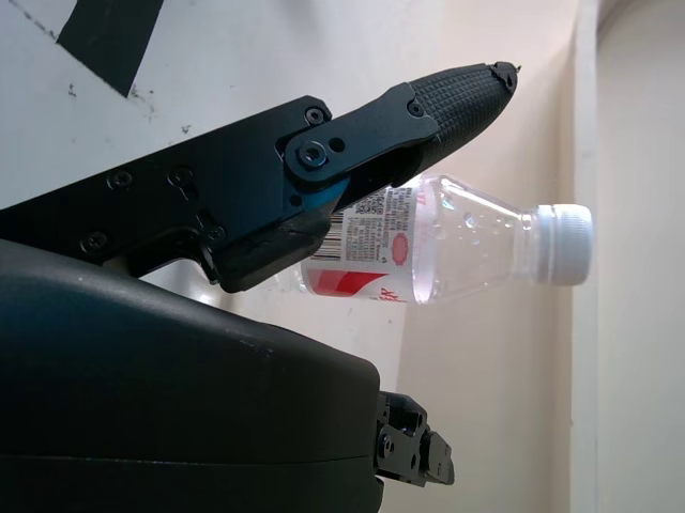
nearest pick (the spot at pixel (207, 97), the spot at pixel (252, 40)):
spot at pixel (207, 97)
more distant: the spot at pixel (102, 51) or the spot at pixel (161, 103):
spot at pixel (161, 103)
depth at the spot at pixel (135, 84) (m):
0.17
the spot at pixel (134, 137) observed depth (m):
0.17
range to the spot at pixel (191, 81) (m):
0.20
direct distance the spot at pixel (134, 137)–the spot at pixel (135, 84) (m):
0.02
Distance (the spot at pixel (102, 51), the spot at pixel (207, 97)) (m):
0.06
